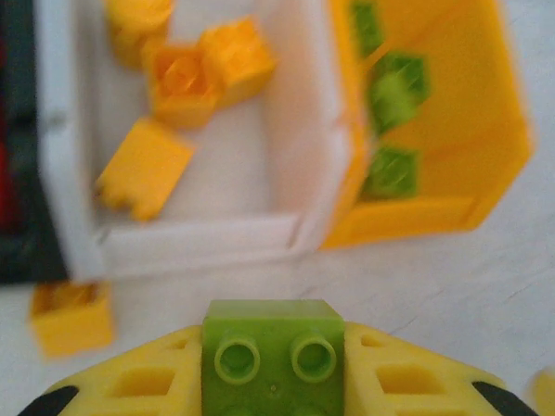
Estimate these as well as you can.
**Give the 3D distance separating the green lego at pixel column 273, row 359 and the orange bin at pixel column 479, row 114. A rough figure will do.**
around 22 cm

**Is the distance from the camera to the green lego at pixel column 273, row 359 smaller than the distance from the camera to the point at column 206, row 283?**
yep

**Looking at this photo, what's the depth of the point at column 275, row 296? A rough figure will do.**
around 22 cm

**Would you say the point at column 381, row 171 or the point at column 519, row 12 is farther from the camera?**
the point at column 519, row 12

